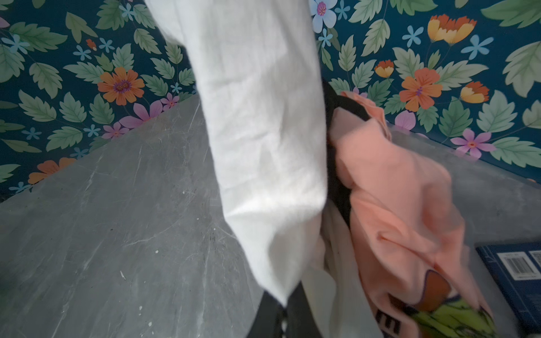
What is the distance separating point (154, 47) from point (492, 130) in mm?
808

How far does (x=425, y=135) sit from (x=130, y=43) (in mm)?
761

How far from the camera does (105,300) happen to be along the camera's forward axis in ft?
0.894

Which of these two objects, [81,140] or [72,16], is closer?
[72,16]

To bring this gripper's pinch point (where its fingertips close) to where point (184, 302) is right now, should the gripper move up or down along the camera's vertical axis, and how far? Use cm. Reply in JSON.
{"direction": "down", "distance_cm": 13.0}

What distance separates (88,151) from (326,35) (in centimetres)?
70.8

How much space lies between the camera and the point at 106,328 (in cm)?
25.3

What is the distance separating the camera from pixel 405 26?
1.121 ft

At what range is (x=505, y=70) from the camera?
28.8 centimetres

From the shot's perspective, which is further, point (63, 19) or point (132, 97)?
point (132, 97)

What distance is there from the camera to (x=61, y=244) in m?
0.333

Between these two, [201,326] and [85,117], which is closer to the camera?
[201,326]

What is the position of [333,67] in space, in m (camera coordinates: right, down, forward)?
(0.129, -0.228, 0.484)

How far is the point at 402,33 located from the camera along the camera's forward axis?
0.350 meters

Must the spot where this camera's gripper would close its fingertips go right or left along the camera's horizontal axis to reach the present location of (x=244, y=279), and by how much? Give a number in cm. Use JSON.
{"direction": "left", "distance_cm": 5.3}

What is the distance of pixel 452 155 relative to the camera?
0.362 metres

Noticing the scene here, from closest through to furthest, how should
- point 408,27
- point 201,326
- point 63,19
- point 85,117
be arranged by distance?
point 201,326
point 408,27
point 63,19
point 85,117

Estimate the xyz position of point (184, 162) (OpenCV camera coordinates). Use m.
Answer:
(-0.221, -0.001, 0.424)

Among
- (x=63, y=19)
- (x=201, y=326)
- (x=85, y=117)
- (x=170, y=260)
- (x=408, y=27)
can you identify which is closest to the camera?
(x=201, y=326)

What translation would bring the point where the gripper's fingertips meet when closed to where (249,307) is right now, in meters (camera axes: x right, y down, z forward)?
(-0.043, 0.128, 0.156)

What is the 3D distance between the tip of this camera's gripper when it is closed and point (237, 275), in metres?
0.217

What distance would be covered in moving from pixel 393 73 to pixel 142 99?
0.682 metres

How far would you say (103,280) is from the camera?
28.9 cm

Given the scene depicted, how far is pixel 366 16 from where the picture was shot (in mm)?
376

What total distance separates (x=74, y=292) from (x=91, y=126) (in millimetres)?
419

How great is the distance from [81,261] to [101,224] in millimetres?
60

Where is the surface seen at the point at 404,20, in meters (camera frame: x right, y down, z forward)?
(0.216, -0.239, 0.339)
